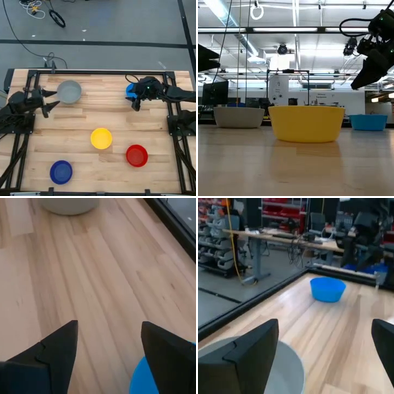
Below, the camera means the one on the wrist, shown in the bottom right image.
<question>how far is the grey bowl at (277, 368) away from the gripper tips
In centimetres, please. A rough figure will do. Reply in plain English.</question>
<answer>I estimate 21 centimeters.</answer>
